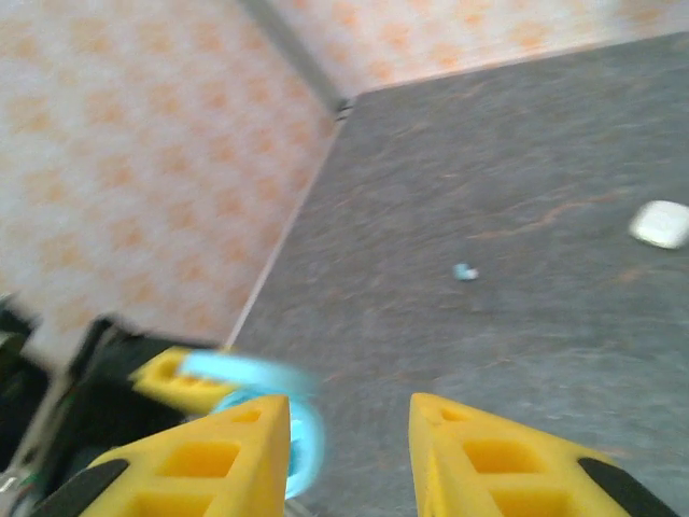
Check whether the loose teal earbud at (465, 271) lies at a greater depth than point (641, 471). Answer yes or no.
yes
